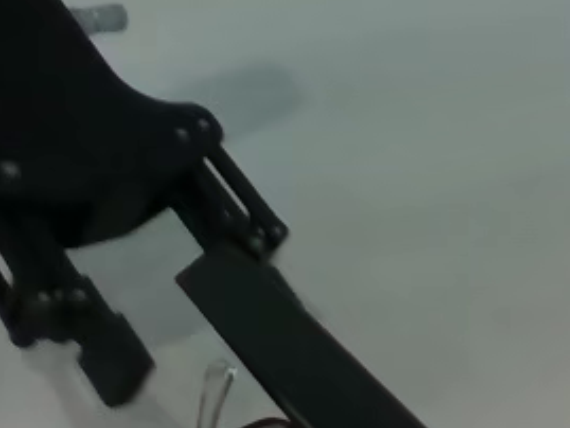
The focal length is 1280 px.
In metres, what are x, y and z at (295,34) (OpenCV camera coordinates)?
(0.005, -0.082, 0.586)

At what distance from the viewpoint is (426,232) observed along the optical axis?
1.489ft

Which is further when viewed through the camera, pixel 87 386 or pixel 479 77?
pixel 479 77

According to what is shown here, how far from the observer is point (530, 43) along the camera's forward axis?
56.9 cm

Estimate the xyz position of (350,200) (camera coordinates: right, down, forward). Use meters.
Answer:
(0.024, -0.005, 0.471)

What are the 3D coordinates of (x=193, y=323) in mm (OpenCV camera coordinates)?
(-29, 35, 416)

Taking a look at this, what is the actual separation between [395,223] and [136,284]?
9.5 centimetres

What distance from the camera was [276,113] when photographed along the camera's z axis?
1.719 feet

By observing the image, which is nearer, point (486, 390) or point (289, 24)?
point (486, 390)

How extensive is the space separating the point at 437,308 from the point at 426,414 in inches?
1.89

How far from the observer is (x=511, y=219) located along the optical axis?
460 mm

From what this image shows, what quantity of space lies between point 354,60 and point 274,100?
49 mm

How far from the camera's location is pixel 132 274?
437mm

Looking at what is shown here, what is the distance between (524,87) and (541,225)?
99mm

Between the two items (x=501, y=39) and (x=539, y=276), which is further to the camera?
(x=501, y=39)

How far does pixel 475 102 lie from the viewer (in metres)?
0.528

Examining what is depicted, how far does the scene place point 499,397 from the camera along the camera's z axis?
0.386m

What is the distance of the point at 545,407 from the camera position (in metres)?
0.383

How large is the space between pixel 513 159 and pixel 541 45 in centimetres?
9.7

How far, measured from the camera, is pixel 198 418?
14.96 inches

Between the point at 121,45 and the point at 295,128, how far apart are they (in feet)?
0.367
